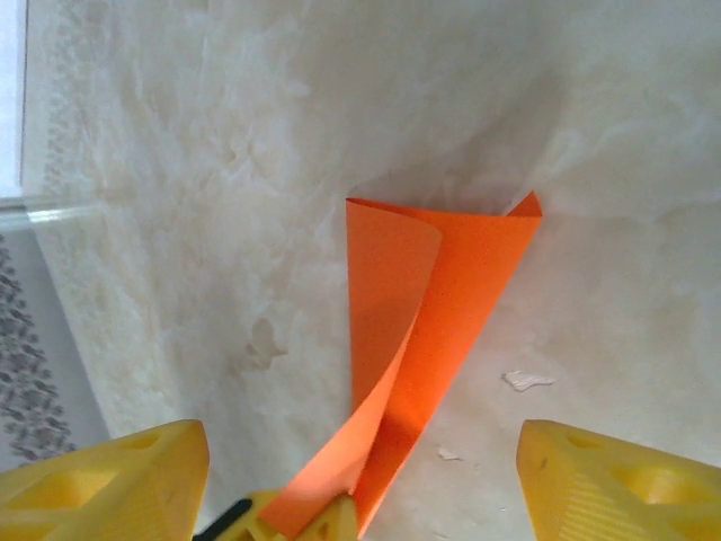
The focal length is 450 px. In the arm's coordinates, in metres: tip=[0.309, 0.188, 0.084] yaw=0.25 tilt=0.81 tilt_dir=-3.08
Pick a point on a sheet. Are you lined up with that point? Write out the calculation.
Sheet: at (451, 293)
Going straight down, the gripper lands at: (526, 334)
Offset right in the picture: about -0.025 m
Offset up in the picture: about 0.010 m
Picture right, in the arm's axes = (cos(yaw), sin(yaw)) = (cos(0.25), sin(0.25)) = (0.969, 0.247)
Picture up, in the arm's axes = (-sin(yaw), cos(yaw)) = (-0.247, 0.969)
Move = offset right * picture right + offset up * picture up = -0.025 * (0.969, 0.247) + 0.010 * (-0.247, 0.969) = (-0.027, 0.004) m
New position = tip + move = (0.309, 0.188) + (-0.027, 0.004) = (0.282, 0.192) m
Length of the move = sqrt((-0.027)^2 + 0.004^2) = 0.027 m
Lined up (within 0.02 m)? 0.027 >= 0.02, so no
